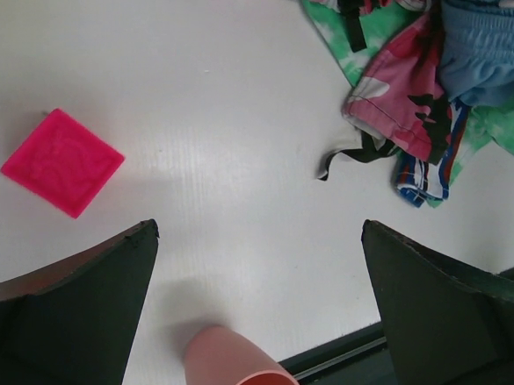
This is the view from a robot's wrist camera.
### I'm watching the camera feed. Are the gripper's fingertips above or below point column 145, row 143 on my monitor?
below

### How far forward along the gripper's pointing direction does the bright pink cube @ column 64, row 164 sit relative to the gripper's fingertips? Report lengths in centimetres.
6.7 centimetres

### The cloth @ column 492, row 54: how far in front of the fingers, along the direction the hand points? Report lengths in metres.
0.265 metres

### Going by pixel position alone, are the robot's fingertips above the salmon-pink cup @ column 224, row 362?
yes

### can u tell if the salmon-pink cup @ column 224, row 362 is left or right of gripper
left

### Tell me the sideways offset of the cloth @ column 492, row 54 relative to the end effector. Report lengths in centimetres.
right 25.0 centimetres

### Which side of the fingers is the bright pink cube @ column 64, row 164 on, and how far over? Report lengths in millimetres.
left 124 millimetres

